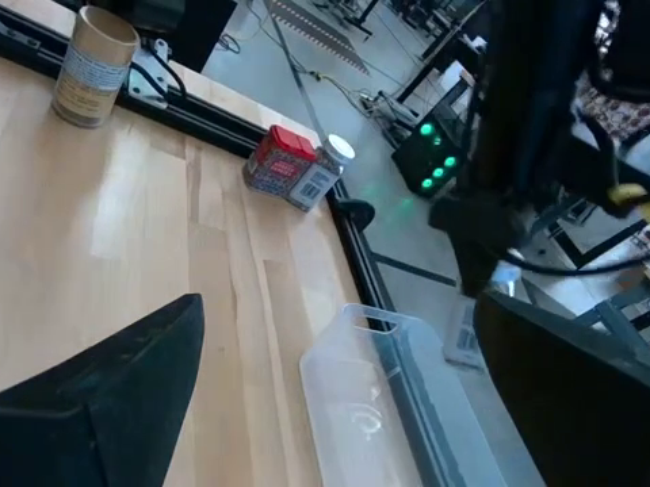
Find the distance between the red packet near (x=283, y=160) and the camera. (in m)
The depth is 0.573 m.
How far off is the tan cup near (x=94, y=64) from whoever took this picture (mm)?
420 mm from the camera.
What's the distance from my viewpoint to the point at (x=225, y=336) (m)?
Approximately 0.402 m.
